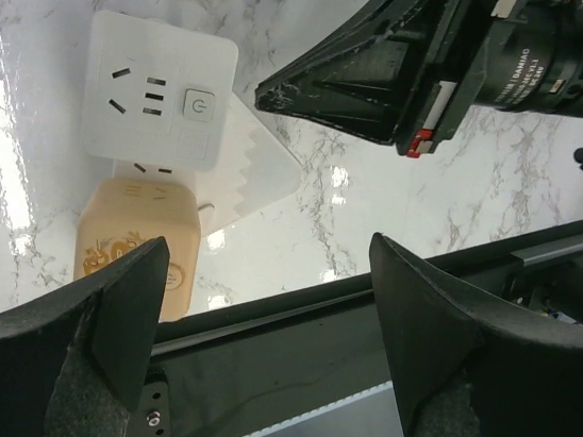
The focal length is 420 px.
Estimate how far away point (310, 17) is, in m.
0.285
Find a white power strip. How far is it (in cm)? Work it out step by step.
Pixel: (157, 78)
Edges: (87, 81), (227, 107)
Size in pixels = √((227 − 87)² + (107 − 81)²) = 142 px
Actual size ≈ 5.9 cm
Depth = focal length × actual size / size in pixels = 420 × 5.9 / 142 = 17.5 cm
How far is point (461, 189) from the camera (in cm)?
41.4
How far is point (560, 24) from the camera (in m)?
0.193
